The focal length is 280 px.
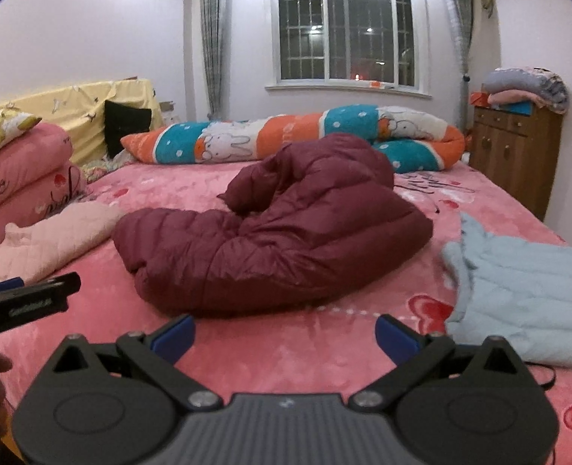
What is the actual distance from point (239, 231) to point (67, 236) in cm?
40.8

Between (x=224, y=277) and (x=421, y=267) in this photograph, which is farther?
(x=421, y=267)

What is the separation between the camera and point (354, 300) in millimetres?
321

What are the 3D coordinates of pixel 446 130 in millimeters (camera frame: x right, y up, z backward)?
(545, 359, -796)

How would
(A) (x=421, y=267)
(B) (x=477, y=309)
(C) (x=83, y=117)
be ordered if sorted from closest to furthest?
(B) (x=477, y=309) < (A) (x=421, y=267) < (C) (x=83, y=117)

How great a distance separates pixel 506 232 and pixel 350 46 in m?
2.259

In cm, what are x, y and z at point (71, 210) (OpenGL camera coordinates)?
(-54.6, 6.6, -55.6)

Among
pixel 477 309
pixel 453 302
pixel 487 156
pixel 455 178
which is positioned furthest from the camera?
pixel 487 156

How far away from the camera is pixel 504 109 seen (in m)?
1.226

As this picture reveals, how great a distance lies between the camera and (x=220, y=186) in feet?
2.438

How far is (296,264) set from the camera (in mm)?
281

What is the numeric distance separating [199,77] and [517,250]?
8.534 feet

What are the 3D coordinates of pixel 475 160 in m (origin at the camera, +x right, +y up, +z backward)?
(1.428, 0.570, -1.702)

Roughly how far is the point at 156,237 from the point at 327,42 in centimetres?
241.9

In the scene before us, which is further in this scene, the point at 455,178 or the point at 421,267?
the point at 455,178

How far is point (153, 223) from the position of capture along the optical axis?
1.325 feet

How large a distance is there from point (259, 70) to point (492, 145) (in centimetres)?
195.9

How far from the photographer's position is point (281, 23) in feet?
6.639

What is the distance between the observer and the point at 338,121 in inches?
34.86

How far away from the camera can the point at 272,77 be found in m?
2.165

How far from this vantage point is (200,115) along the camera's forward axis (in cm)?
234.0

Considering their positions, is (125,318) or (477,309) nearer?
(477,309)

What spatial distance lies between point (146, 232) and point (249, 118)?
7.334ft
